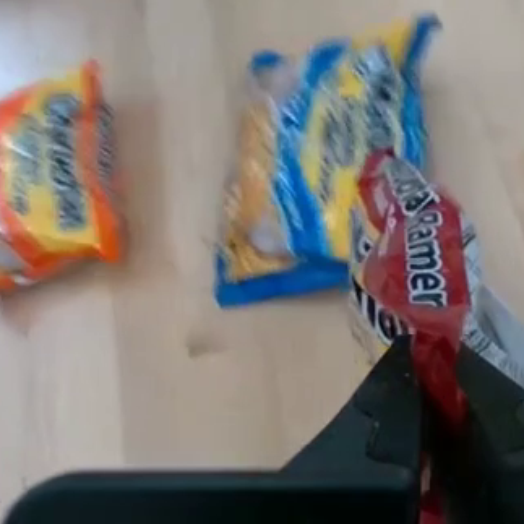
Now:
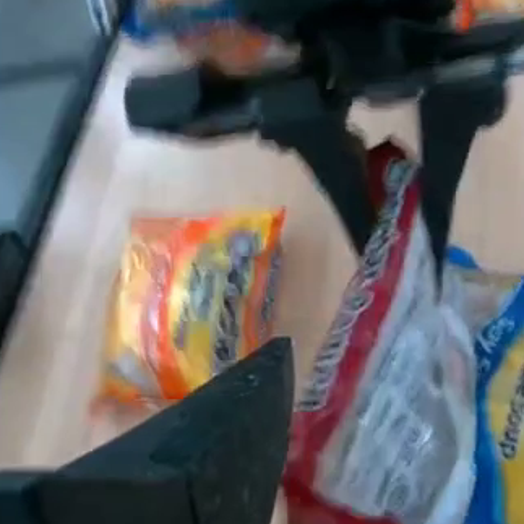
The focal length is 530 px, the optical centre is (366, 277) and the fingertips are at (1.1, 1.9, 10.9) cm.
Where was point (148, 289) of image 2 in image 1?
out of view
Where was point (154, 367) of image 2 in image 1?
[5, 238]
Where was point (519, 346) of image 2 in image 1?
[317, 101]
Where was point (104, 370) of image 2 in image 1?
out of view
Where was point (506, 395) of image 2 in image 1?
[315, 149]
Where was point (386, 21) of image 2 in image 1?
out of view
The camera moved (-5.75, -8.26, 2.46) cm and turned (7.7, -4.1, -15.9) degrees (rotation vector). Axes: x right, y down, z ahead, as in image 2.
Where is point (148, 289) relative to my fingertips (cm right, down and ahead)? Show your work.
Same point in image 1: out of view, so can't triangulate
Depth by eye ≈ 30.6 cm
Right of the camera = (x − centre x) × depth / focal length = (148 − 366) × 30.6 / 530 = -12.6 cm
Down from the camera = (y − centre y) × depth / focal length = (289 − 277) × 30.6 / 530 = 0.7 cm
Offset = (right, down, depth) − fingertips = (-12.6, 0.7, 30.6) − (1.1, 1.9, 10.9) = (-13.7, -1.2, 19.7) cm
Would closing now pinch that exact spot? no
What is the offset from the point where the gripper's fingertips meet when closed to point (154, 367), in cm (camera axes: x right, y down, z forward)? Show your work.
Same point in image 1: (5, 238)
Lens distortion: small
With the camera's turn undone = (5, 238) rotated by (-7.7, 4.1, 15.9) degrees = (75, 222)
Parallax in y = 222 − 367 = -145 px
Pixels from centre = 222 − 277 = -55 px
Depth = (focal length × move down − pixels from centre × move ahead) / parallax = (530 × (-8.26) − (-55) × 2.46) / (-145) = (-4377.8 − (-135.3)) / (-145) = -4242.5 / (-145) = 29.3 cm
Right of the camera = (x − centre x) × depth / focal length = (154 − 366) × 29.3 / 530 = -11.7 cm
Down from the camera = (y − centre y) × depth / focal length = (367 − 277) × 29.3 / 530 = 5.0 cm
Offset = (right, down, depth) − fingertips = (-11.7, 5.0, 29.3) − (1.1, 1.9, 10.9) = (-12.8, 3.1, 18.4) cm
Would closing now pinch that exact spot? no
